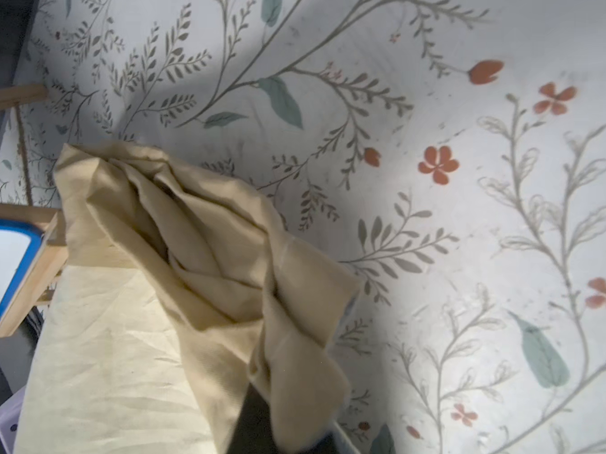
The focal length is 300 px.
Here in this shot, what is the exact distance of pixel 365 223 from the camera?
174mm

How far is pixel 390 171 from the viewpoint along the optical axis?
160 mm

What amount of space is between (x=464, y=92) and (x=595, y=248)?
79 mm

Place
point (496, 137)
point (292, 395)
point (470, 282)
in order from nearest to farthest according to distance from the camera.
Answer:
point (292, 395) < point (496, 137) < point (470, 282)

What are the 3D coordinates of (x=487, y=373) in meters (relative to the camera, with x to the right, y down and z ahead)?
(0.093, 0.069, 0.162)

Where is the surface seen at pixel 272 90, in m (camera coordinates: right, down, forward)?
(-0.019, -0.079, 0.182)

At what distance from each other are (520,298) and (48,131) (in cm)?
45.5

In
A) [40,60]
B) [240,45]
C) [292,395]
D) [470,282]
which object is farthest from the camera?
[40,60]

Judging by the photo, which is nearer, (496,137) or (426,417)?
(496,137)

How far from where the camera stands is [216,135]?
212 mm

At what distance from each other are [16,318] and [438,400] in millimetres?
334

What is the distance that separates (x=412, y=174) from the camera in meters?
0.15

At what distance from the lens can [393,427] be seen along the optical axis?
0.20m

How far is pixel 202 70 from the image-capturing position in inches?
8.03

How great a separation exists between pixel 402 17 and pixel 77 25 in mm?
295

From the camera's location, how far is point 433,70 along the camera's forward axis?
13.9cm

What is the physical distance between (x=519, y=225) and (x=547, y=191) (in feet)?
0.06

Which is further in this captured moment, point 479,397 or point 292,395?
point 479,397

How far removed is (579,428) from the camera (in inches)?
5.87

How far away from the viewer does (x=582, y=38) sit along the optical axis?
11.4 cm

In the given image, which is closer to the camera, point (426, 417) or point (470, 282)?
point (470, 282)

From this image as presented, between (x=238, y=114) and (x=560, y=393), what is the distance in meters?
0.22

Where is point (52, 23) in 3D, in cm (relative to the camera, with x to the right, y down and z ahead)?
(-25.2, -19.1, 28.1)
